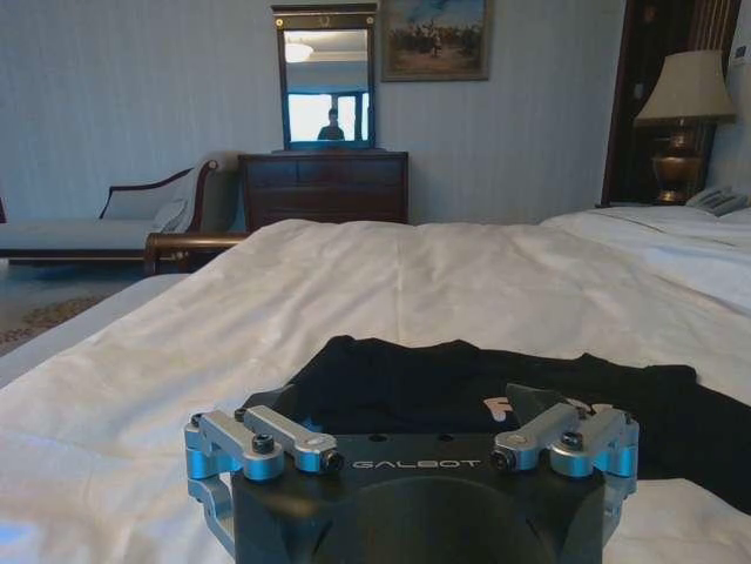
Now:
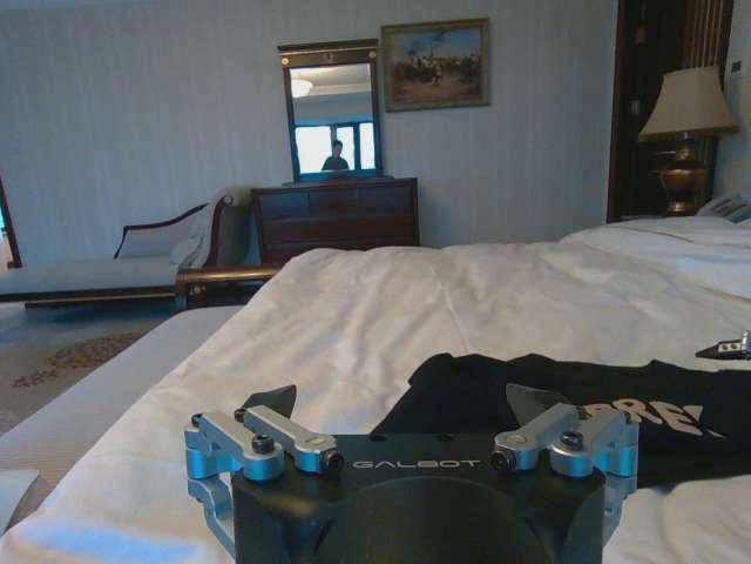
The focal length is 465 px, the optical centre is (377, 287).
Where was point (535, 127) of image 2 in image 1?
[534, 106]
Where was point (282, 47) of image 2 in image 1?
[276, 7]
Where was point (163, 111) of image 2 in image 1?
[152, 68]
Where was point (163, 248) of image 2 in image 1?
[149, 211]
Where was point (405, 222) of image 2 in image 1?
[394, 197]
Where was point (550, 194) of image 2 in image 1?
[545, 176]
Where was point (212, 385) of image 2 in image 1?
[119, 356]
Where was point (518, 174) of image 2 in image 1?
[513, 154]
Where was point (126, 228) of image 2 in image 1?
[111, 189]
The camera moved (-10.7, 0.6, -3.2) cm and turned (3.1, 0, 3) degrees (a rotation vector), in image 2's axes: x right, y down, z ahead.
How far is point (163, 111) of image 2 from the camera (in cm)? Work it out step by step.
Same point in image 1: (152, 68)
Lens distortion: small
Corrected for the turn = (152, 68) rotated by (-3.1, 0, -3) degrees = (147, 110)
Shift in x = 147 - 163 = -16 px
Pixels from centre = 147 - 377 = -230 px
Depth = (focal length × move right - pixels from centre × move ahead) / shift = (465 × (-10.7) - (-230) × (-3.2)) / (-16) = (-4975.5 - 736) / (-16) = -5711.5 / (-16) = 357.0 cm
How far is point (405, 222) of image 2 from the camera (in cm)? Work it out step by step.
Same point in image 1: (394, 197)
Lens distortion: small
Corrected for the turn = (394, 197) rotated by (-3.1, 0, -3) degrees = (390, 222)
Shift in x = 390 - 405 = -15 px
Pixels from centre = 390 - 377 = 13 px
Depth = (focal length × move right - pixels from centre × move ahead) / shift = (465 × (-10.7) - 13 × (-3.2)) / (-15) = (-4975.5 - (-41.6)) / (-15) = -4933.9 / (-15) = 328.9 cm
